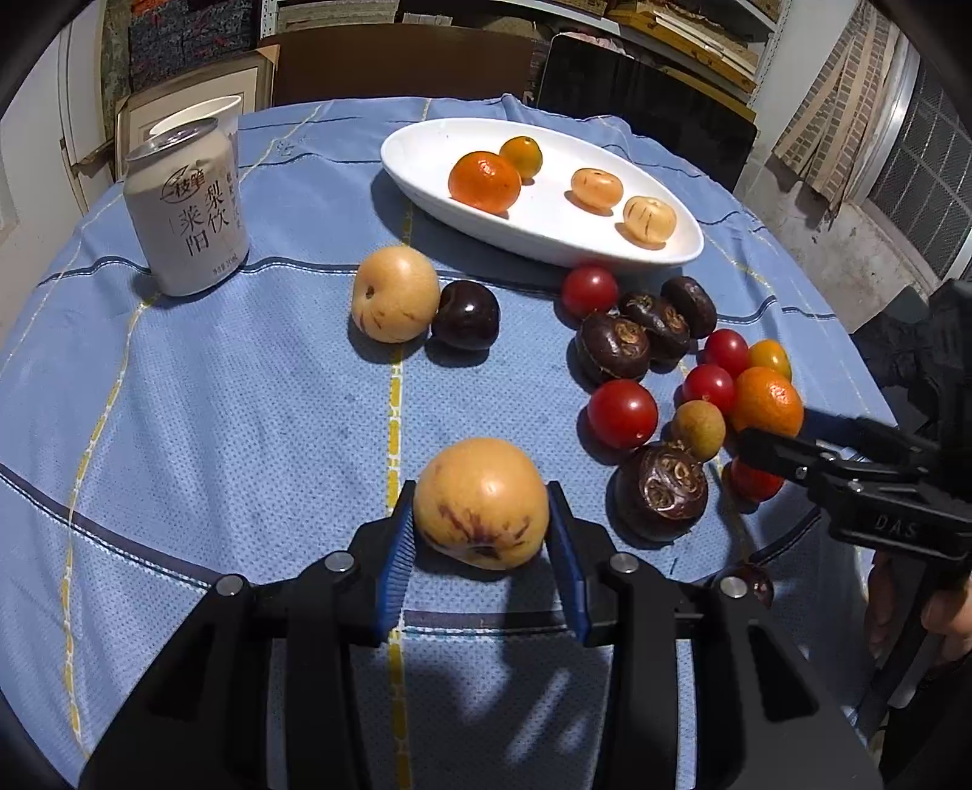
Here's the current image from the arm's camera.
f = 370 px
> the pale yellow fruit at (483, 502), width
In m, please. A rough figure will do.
0.04 m.
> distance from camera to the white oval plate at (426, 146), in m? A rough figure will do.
0.26 m.
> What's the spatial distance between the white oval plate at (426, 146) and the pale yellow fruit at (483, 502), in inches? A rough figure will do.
12 in.
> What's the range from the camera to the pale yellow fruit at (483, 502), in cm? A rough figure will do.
9 cm.
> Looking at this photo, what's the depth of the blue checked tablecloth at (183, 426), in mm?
120 mm.
